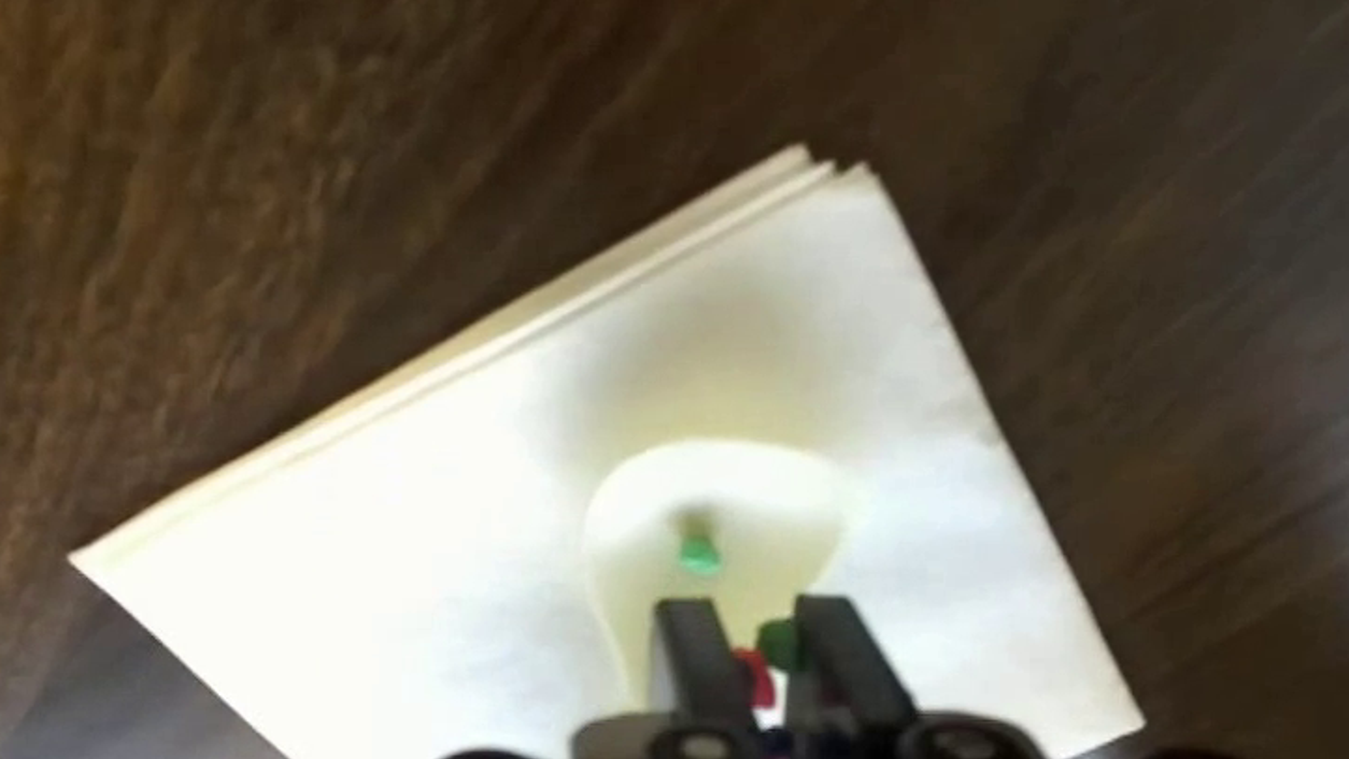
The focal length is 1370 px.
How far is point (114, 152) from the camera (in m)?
0.161
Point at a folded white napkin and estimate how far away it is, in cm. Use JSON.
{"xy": [398, 614], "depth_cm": 21.3}
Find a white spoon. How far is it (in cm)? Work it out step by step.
Position in the image: (725, 479)
Opposite edges: (596, 612), (829, 460)
Apparent span = sqrt((829 - 596)^2 + (612 - 460)^2) = 278 px
True span ≈ 4.2 cm
Depth = focal length * true span / apparent span = 1370 * 4.2 / 278 = 20.7 cm
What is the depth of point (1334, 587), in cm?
21.2
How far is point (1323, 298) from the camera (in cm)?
17.6
